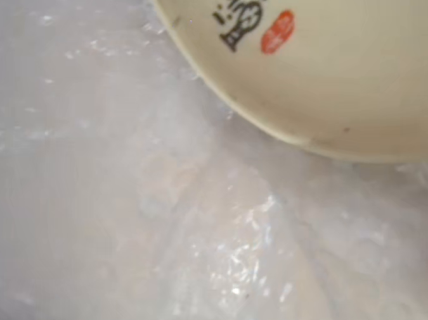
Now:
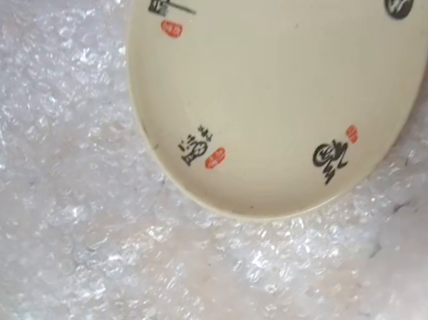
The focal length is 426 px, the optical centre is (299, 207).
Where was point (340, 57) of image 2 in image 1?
out of view
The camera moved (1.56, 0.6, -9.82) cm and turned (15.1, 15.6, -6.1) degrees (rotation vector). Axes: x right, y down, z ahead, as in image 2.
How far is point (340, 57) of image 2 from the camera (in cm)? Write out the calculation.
Match in image 1: out of view, so can't triangulate
Estimated depth ~ 19.3 cm
